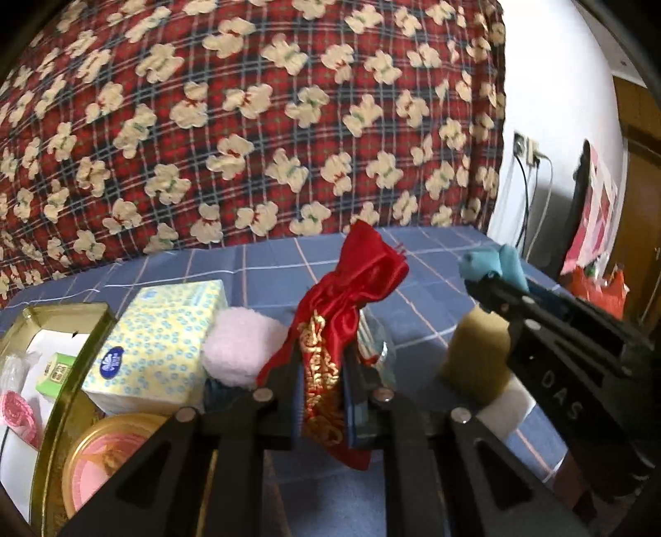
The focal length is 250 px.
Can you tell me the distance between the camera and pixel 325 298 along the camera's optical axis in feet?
0.346

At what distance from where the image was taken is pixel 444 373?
0.590 feet

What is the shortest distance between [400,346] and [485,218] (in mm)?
514

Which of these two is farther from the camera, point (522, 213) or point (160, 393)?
point (522, 213)

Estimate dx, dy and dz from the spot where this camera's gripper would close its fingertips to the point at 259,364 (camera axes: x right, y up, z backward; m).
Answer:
(-0.040, -0.018, -0.021)

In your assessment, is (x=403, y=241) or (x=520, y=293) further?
(x=403, y=241)

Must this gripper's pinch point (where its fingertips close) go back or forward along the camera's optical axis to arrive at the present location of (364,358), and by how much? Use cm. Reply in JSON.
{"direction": "back", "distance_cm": 3.3}

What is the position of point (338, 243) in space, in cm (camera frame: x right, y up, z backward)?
(2.6, 6.5, -42.5)

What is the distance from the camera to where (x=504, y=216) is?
599mm

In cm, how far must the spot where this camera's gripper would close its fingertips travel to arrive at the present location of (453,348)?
10.3

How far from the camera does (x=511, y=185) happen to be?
1.803 ft

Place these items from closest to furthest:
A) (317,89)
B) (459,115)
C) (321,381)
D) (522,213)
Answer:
(321,381) < (317,89) < (459,115) < (522,213)

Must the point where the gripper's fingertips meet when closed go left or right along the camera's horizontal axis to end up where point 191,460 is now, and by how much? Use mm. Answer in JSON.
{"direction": "left", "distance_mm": 34}

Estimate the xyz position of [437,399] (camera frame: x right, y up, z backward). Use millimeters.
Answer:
(90, -92, -169)

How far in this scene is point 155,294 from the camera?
0.187 meters

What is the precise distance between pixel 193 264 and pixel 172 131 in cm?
21.0

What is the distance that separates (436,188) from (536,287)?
450 mm

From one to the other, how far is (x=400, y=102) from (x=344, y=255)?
0.435 metres

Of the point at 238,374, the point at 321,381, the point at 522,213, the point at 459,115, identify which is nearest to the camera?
the point at 321,381

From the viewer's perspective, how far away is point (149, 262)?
347 millimetres

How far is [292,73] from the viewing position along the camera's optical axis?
290 millimetres

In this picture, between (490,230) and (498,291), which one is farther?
(490,230)

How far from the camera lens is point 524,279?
10.4 cm

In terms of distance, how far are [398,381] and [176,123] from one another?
0.426 m

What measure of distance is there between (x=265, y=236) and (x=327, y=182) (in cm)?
14.7

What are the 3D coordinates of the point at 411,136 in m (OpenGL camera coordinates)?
(0.168, 0.279, -0.402)

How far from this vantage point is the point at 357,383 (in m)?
0.079
